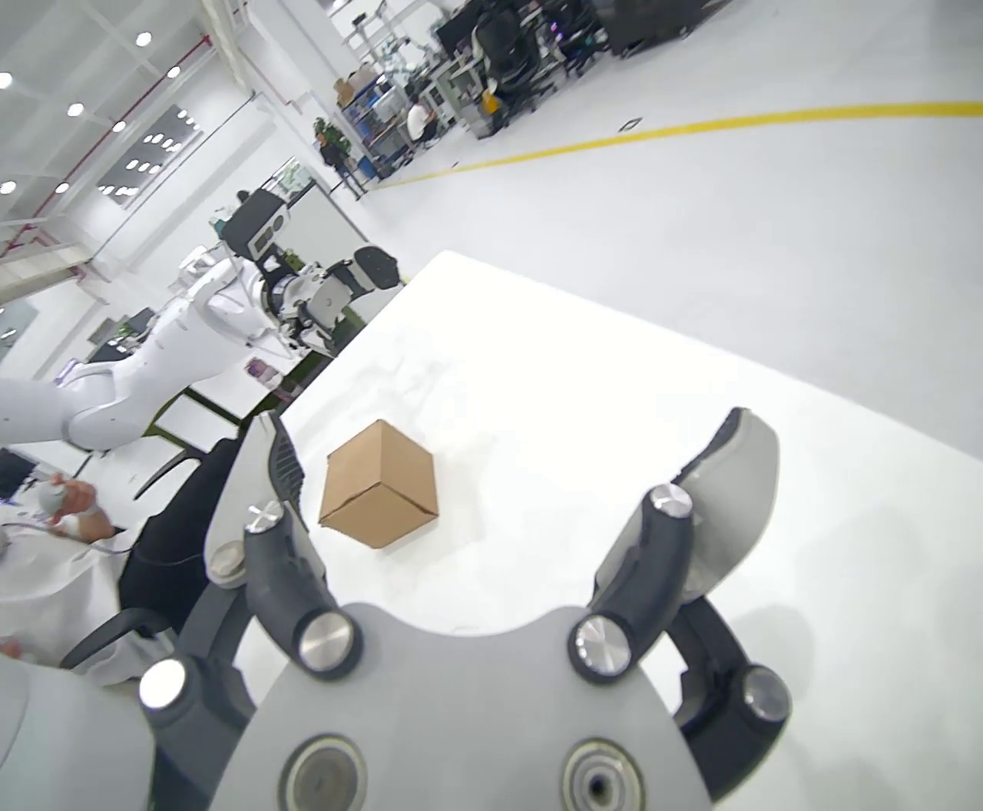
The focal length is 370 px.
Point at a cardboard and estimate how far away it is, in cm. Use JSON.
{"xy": [380, 488], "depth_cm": 32.5}
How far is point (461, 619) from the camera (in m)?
0.285
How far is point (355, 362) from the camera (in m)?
0.712
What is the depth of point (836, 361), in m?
0.788
